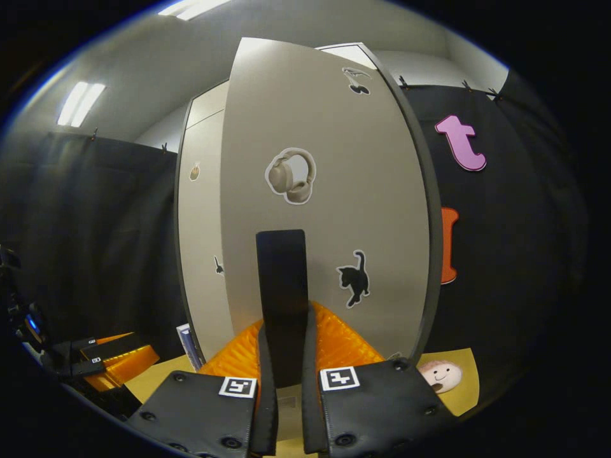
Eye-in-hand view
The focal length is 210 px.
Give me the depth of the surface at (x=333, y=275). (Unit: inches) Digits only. 6.4
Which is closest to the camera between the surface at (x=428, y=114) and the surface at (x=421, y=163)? surface at (x=421, y=163)
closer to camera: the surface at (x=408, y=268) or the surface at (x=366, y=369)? surface at (x=366, y=369)
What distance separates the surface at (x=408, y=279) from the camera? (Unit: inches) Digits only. 6.6
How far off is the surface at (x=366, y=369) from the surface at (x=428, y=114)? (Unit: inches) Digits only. 32.6
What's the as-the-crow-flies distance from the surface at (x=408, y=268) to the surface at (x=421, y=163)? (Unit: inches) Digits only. 4.4
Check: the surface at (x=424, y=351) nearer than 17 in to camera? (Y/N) N
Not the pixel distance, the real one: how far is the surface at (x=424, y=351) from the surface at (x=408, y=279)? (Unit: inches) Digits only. 29.8
